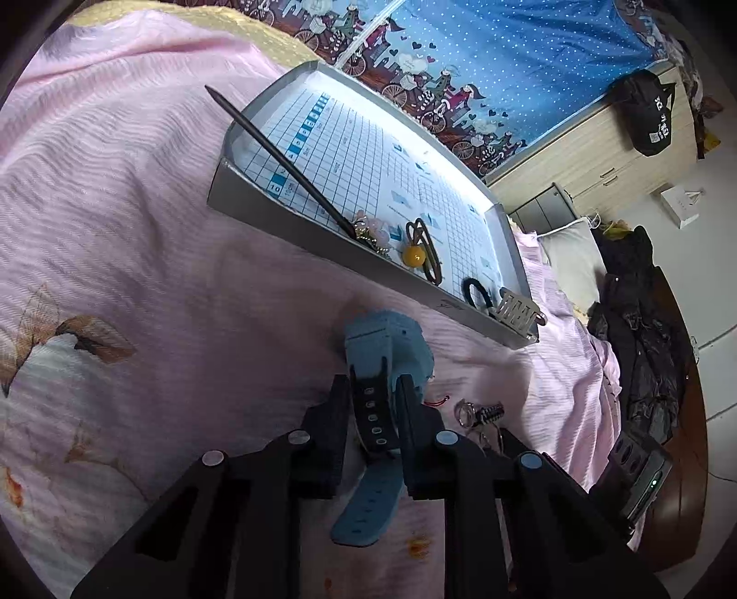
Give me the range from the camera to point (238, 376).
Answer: Around 11.1 cm.
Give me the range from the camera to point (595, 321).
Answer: Around 68.9 cm.
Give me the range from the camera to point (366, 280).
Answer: Around 19.1 cm.
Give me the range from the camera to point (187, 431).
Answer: Around 8.1 cm.
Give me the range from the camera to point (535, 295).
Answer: Around 35.3 cm.
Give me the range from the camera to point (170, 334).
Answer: Around 9.6 cm.
